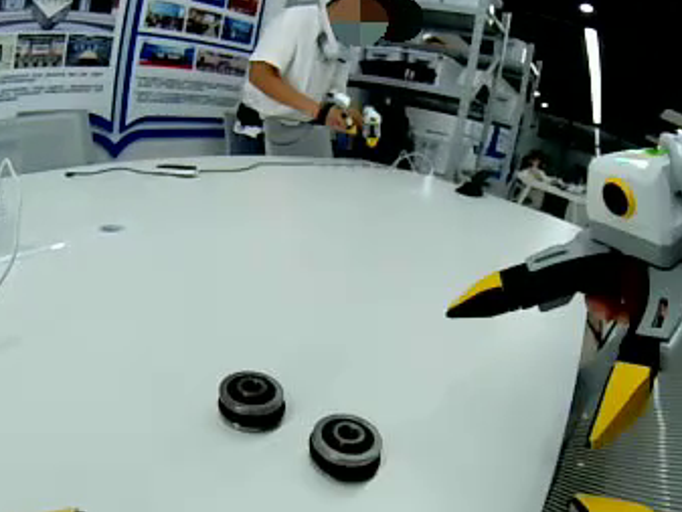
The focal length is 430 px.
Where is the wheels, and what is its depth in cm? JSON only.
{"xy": [251, 403], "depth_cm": 25.9}
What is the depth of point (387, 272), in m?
0.56
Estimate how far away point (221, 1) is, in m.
2.08
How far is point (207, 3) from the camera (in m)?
2.02
